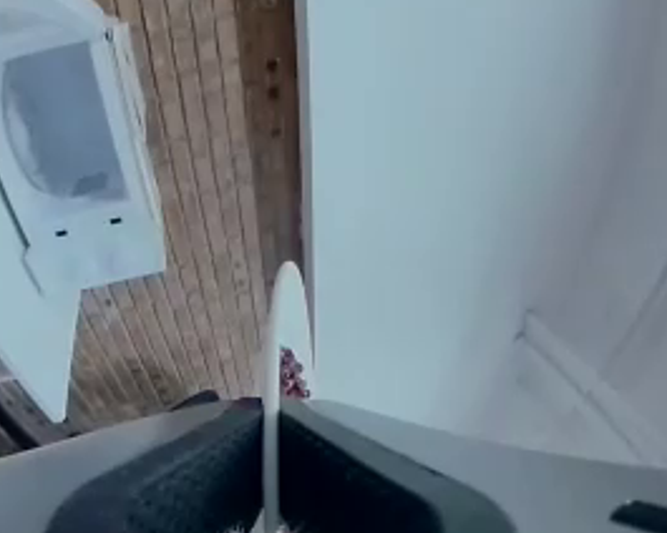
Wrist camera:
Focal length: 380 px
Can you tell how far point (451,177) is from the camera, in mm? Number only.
1172
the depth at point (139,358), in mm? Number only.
1379
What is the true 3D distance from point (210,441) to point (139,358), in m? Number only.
1.525
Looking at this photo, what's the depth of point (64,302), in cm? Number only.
64.3
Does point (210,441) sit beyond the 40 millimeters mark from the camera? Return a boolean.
true
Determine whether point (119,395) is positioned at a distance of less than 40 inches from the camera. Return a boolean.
false
